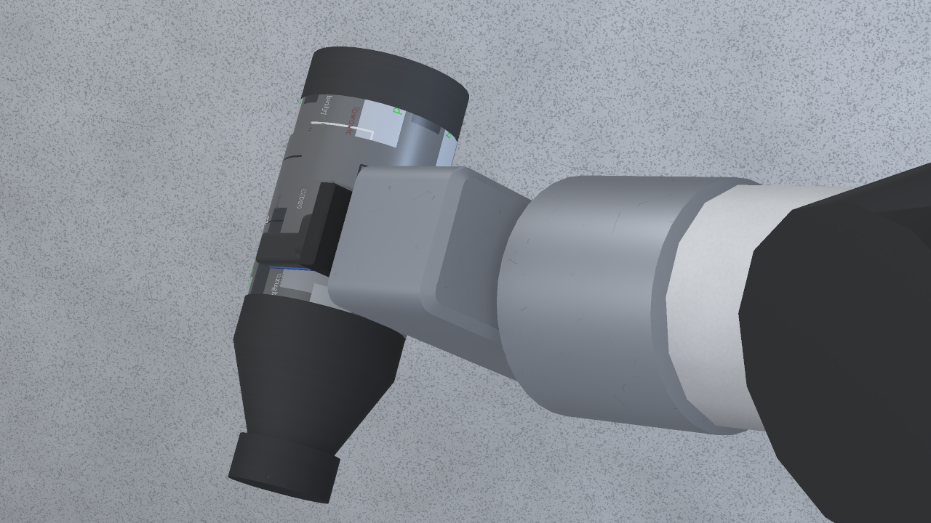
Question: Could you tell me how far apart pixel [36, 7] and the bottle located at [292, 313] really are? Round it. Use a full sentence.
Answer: The distance from pixel [36, 7] to the bottle located at [292, 313] is 64 centimeters.

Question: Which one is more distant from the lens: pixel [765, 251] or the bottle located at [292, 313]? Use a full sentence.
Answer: Of pixel [765, 251] and the bottle located at [292, 313], the one farther from the camera is the bottle located at [292, 313].

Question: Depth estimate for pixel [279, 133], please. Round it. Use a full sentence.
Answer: In this image, the depth of pixel [279, 133] is roughly 115 centimeters.

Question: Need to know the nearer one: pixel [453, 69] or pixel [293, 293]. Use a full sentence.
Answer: Weighing pixel [453, 69] against pixel [293, 293] for camera distance, the nearer is pixel [293, 293].

